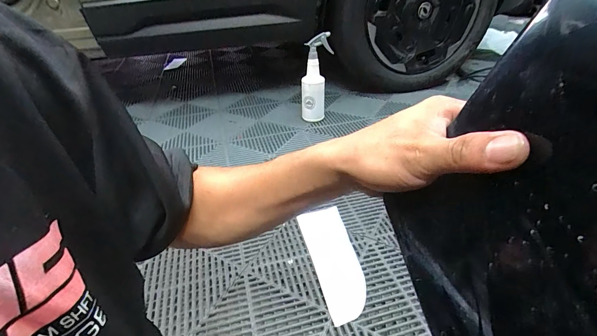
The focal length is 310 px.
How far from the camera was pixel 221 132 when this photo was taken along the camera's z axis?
1.169m

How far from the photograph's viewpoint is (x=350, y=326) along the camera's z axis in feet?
1.762

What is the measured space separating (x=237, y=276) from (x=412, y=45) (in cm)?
128.7

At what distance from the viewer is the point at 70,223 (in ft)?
0.675

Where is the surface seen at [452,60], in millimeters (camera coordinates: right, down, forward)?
(654, -455, 1327)

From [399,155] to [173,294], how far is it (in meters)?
0.565

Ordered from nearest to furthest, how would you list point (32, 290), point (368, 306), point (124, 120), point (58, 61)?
point (32, 290), point (58, 61), point (124, 120), point (368, 306)

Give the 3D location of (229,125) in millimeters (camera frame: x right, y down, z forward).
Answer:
(-263, -164, 1198)

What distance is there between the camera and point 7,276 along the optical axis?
0.547ft

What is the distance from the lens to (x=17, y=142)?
177 mm

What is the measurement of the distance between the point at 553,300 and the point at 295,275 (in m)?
0.528

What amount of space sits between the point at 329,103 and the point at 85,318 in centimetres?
131.4

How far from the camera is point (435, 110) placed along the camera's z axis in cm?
21.7

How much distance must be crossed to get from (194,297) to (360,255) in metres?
0.343

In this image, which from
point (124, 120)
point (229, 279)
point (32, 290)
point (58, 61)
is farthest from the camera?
point (229, 279)

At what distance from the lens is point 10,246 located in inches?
6.71

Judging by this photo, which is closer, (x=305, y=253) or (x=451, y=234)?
(x=451, y=234)

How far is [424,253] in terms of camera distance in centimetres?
21.5

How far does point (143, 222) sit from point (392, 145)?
0.218 m

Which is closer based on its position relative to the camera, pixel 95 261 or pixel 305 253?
pixel 95 261

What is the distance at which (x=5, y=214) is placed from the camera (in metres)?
0.172

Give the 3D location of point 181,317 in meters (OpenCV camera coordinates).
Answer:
(-0.212, 0.271, 0.566)

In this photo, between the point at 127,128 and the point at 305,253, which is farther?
the point at 305,253
